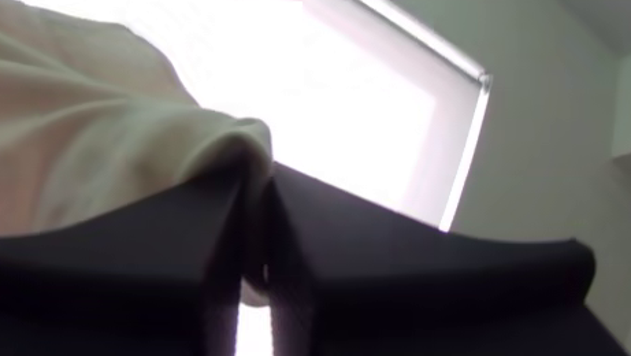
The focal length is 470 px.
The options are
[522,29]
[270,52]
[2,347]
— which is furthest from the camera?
[522,29]

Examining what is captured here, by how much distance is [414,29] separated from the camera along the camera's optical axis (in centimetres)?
110.0

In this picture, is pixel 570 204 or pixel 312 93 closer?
pixel 312 93

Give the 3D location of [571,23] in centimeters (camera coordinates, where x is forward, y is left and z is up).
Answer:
(135.1, -87.4, 45.1)

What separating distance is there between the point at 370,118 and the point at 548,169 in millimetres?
608

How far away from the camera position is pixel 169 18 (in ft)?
2.827

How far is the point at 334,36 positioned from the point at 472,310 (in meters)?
1.028

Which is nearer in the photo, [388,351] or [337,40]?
[388,351]

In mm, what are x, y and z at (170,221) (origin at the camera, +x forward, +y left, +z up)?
(64, 20, -7)

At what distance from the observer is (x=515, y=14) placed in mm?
1254

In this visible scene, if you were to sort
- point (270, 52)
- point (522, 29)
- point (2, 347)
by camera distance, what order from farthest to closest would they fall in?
point (522, 29)
point (270, 52)
point (2, 347)

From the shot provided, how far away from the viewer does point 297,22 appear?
0.981 meters

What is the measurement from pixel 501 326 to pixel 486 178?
1196mm

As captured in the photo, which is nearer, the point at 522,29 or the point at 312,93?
the point at 312,93

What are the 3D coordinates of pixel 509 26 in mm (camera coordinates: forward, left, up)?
(1238, -577, 405)

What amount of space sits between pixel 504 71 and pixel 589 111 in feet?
1.330

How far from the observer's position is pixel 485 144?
1171 mm

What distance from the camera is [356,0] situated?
105.1cm

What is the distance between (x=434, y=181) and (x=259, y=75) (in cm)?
48.8

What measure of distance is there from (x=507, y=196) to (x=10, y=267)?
4.182 feet

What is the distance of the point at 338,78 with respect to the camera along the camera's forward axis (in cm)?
101.4

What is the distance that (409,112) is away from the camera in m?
1.090

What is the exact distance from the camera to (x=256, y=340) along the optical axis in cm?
85.0
